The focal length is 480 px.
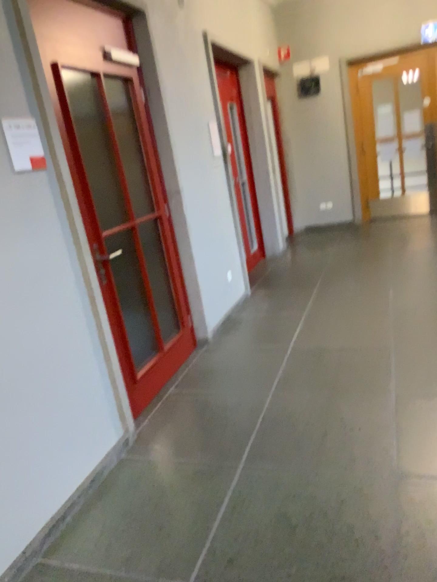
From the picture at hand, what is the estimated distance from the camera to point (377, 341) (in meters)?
3.18

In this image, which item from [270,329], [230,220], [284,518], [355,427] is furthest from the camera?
[230,220]

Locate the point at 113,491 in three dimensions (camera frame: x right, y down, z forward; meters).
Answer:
(-0.48, 0.95, 2.21)

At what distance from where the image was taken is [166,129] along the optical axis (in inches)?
133

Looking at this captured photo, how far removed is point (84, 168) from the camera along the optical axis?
249 centimetres

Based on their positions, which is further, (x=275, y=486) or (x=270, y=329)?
(x=270, y=329)

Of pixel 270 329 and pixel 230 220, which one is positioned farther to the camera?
pixel 230 220

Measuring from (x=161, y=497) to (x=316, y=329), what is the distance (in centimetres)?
184

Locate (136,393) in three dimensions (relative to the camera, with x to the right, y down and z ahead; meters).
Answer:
(-0.47, 0.63, 2.80)

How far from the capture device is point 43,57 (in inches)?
85.0

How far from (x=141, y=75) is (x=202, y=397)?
213 cm

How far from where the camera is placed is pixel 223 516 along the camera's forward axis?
194 centimetres

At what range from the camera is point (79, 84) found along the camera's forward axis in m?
2.58

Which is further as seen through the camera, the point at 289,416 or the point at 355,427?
the point at 289,416

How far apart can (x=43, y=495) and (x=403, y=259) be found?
13.1ft

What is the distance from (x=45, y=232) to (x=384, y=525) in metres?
1.80

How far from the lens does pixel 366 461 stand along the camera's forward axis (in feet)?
6.90

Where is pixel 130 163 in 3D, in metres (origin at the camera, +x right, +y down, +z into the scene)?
(-0.58, -0.80, 3.19)

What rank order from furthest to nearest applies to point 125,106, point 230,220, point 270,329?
point 230,220 > point 270,329 > point 125,106

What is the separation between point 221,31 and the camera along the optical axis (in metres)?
4.75

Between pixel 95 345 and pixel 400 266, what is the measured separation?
3.27m

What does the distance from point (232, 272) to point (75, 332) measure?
2.34 metres

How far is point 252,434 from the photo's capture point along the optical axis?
245cm
